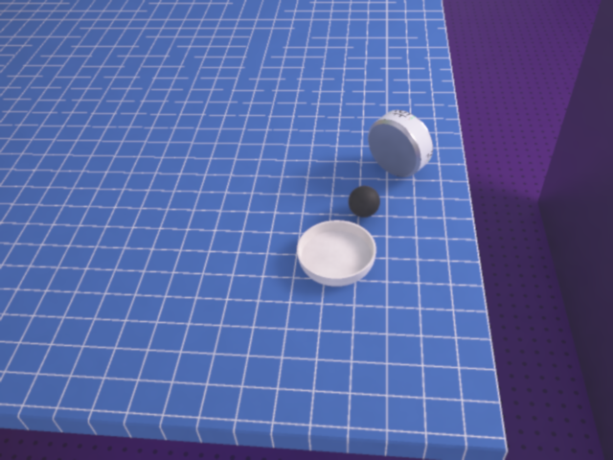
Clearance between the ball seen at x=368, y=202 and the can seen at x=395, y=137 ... 6.0 cm
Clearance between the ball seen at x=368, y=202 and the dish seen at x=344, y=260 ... 1.9 cm
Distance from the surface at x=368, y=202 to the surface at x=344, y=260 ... 7.9 cm
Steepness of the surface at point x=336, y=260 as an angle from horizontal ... 0°
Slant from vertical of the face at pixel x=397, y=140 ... 0°
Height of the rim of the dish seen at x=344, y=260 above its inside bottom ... 1.4 cm
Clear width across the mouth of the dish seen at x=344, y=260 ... 8.7 cm
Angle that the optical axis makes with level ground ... 45°
